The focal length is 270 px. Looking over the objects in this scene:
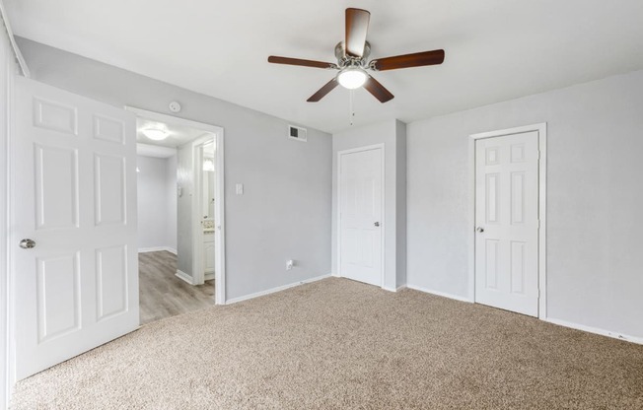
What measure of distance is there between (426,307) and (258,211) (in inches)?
92.8

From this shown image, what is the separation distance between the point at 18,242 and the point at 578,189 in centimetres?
467

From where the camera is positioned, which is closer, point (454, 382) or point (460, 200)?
point (454, 382)

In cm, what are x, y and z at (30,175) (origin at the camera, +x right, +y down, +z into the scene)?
(-202, -20, 187)

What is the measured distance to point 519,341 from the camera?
7.82 ft

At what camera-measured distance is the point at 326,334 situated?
249cm

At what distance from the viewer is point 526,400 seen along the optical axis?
166cm

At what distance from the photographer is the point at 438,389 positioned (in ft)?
5.76

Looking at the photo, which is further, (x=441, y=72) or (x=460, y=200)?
(x=460, y=200)

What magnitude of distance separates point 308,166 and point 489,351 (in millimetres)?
3098

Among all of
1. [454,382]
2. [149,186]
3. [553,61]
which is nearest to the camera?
[454,382]

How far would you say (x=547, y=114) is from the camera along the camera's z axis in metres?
2.83

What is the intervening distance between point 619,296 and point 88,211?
15.3ft

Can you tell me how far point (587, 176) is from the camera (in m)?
2.62

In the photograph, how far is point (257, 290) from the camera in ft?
11.5

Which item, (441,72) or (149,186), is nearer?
(441,72)

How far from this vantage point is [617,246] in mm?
2488

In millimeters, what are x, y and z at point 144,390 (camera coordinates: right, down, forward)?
(-1133, 1190, 1730)

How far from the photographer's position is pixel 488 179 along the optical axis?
3.24m

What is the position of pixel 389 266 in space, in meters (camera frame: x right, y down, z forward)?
(0.95, 0.86, 3.78)

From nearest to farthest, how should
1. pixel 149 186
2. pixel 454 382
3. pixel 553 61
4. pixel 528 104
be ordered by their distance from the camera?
pixel 454 382
pixel 553 61
pixel 528 104
pixel 149 186

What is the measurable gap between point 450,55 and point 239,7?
63.6 inches

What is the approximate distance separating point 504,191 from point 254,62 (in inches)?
118
